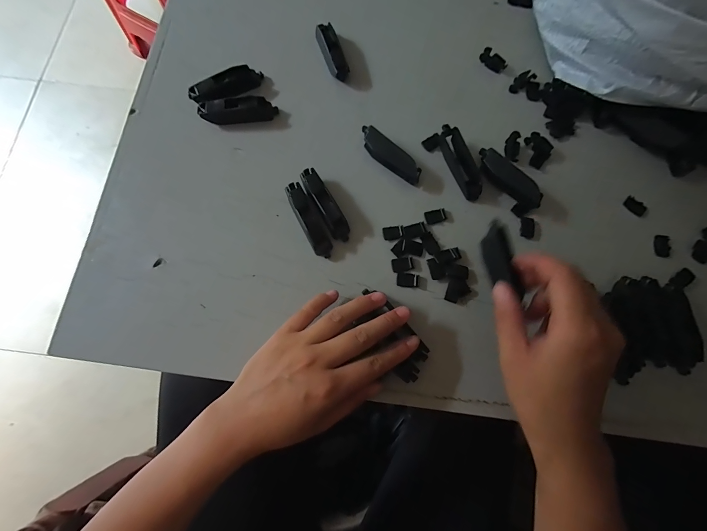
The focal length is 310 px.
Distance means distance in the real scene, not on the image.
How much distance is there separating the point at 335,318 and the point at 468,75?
29.6 centimetres

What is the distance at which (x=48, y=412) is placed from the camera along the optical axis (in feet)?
2.587

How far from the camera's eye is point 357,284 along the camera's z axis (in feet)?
0.937

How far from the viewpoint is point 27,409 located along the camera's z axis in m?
0.781

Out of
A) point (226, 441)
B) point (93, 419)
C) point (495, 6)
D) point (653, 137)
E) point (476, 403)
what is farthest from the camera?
point (93, 419)

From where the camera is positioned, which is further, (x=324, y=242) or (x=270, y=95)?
(x=270, y=95)

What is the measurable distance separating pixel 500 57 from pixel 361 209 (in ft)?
0.746

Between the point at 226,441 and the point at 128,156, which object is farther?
the point at 128,156

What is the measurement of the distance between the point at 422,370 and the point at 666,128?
0.324 meters

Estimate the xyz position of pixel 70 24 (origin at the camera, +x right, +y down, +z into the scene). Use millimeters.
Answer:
(-948, -807, 1046)

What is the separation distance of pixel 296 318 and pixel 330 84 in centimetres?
24.9

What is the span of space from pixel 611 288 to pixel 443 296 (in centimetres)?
15.0

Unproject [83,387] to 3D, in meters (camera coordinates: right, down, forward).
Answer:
(-0.684, 0.308, 0.791)

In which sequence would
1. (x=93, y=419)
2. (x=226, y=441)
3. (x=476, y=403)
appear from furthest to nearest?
(x=93, y=419)
(x=476, y=403)
(x=226, y=441)

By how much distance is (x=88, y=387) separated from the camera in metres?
0.791

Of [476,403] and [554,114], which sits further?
[554,114]

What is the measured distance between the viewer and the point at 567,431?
188mm

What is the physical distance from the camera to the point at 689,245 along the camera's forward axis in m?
0.296

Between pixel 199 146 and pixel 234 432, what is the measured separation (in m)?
0.258

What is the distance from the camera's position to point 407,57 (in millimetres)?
340

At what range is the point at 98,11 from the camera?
1067 mm

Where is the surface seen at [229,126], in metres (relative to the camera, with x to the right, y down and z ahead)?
(-0.126, -0.141, 0.318)

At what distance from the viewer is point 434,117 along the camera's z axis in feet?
1.067
